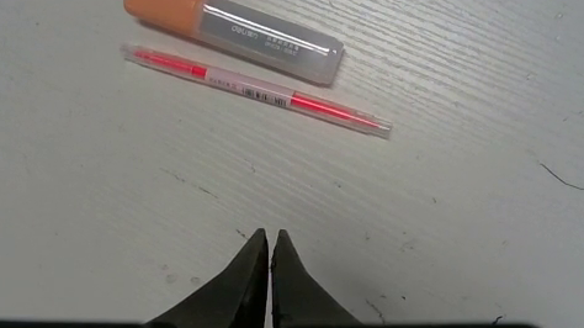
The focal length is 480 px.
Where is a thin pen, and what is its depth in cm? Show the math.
Location: (260, 93)
Edge pixels: (122, 49), (390, 130)
Apparent size = sqrt((390 - 122)^2 + (130 - 49)^2) = 280 px
Real size ≈ 15.2 cm
Depth = focal length * real size / apparent size = 480 * 15.2 / 280 = 26.1 cm
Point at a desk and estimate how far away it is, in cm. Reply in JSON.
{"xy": [513, 67], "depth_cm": 23.3}
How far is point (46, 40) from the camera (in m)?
0.279
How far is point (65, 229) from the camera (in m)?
0.289
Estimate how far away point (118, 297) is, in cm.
28.6
